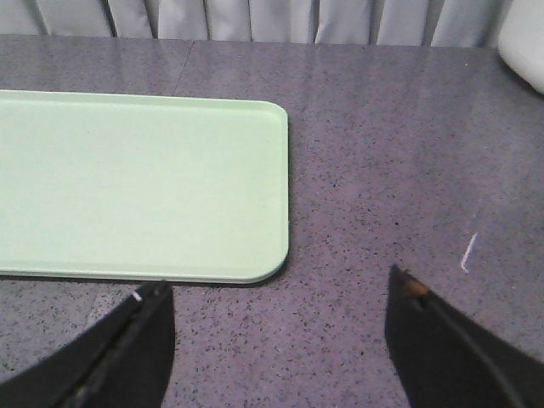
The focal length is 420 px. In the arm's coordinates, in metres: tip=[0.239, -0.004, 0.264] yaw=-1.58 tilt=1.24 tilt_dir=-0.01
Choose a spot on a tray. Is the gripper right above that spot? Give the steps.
Tray: at (123, 186)
Going straight down, the gripper lands: below the picture
Offset right in the picture ~ -0.139 m
Offset up in the picture ~ 0.233 m
Picture right, in the arm's axes = (cos(yaw), sin(yaw)) = (cos(-1.58), sin(-1.58)) = (-0.009, -1.000)
Picture up, in the arm's axes = (-sin(yaw), cos(yaw)) = (1.000, -0.009)
Move = offset right * picture right + offset up * picture up = -0.139 * (-0.009, -1.000) + 0.233 * (1.000, -0.009) = (0.234, 0.137) m
Target = tip + move = (0.239, -0.004) + (0.234, 0.137) = (0.473, 0.133) m
Length of the move = sqrt(0.234**2 + 0.137**2) = 0.271 m
Lined up (within 0.02 m)? 0.271 >= 0.02, so no
